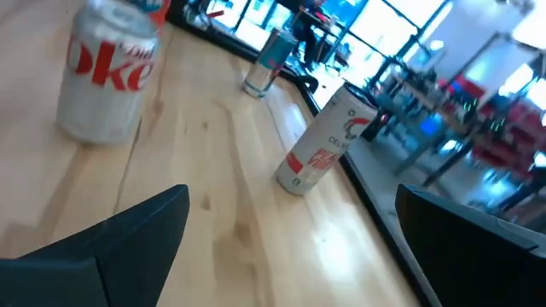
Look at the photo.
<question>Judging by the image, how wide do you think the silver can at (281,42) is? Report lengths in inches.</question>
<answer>2.0</answer>
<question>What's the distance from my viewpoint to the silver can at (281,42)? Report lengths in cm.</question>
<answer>52.0</answer>
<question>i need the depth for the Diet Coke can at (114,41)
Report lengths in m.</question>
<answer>0.212</answer>
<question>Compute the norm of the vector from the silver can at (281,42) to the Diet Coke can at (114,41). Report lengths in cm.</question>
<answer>36.1</answer>
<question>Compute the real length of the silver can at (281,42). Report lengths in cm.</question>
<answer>14.1</answer>
